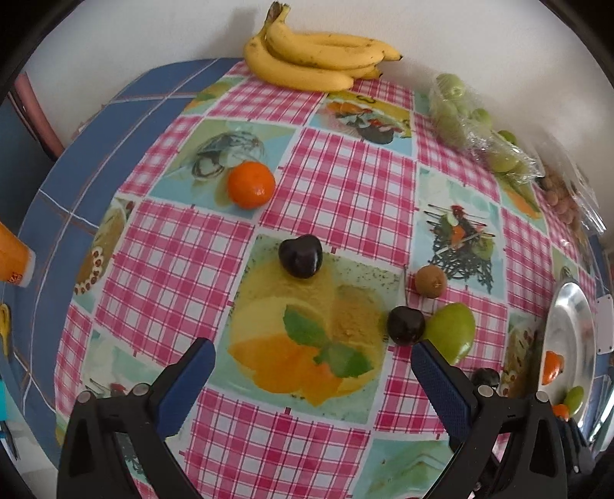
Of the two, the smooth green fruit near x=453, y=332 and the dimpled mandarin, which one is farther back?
dimpled mandarin
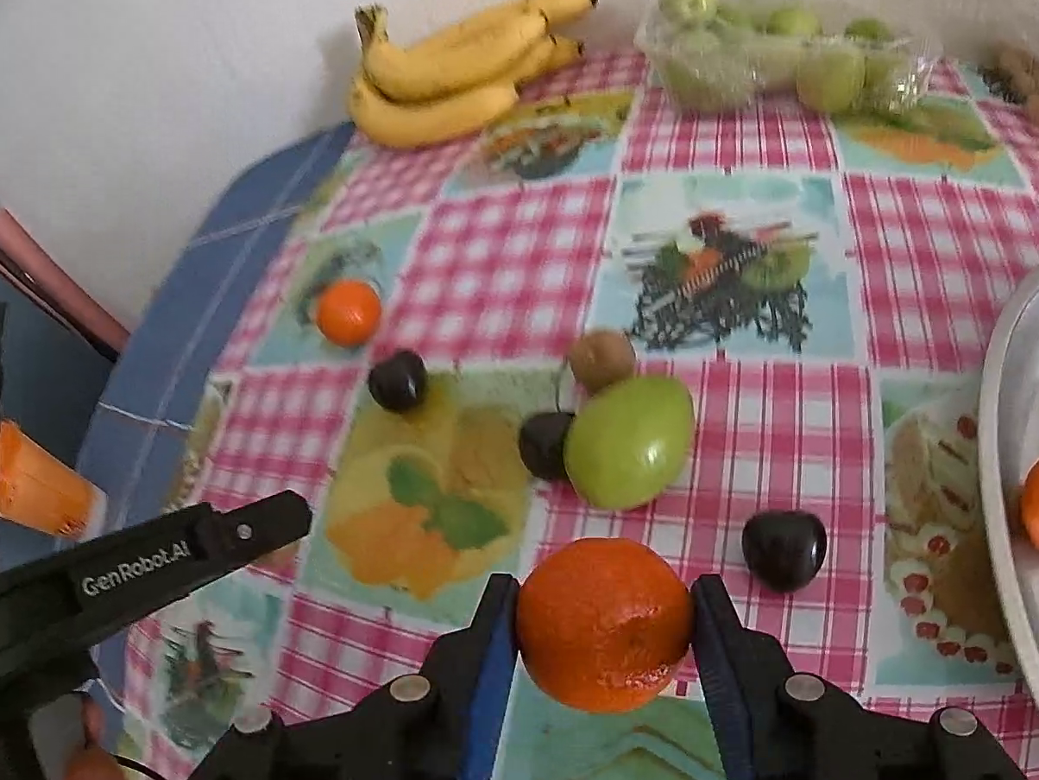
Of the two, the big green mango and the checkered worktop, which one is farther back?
checkered worktop
